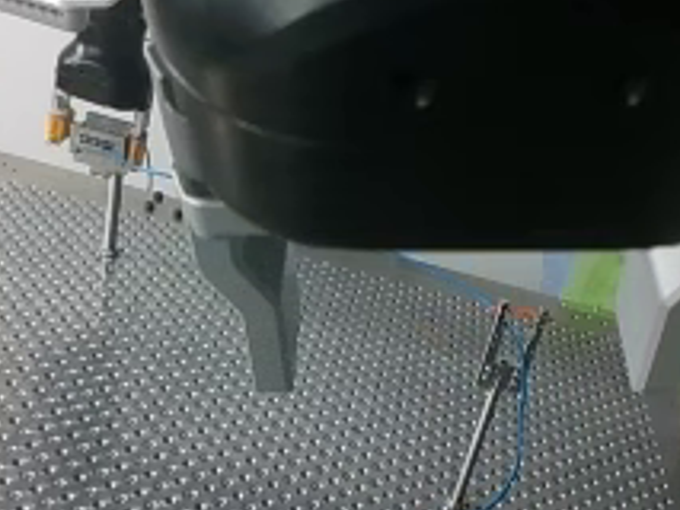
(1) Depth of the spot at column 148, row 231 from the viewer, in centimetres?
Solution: about 96.8 cm
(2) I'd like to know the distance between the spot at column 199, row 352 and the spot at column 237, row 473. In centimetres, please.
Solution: about 15.4 cm
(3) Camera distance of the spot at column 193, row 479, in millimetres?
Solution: about 648 mm
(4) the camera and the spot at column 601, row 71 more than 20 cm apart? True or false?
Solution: false
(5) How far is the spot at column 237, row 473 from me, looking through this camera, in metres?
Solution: about 0.662 m
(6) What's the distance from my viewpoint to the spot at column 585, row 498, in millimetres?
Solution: about 719 mm
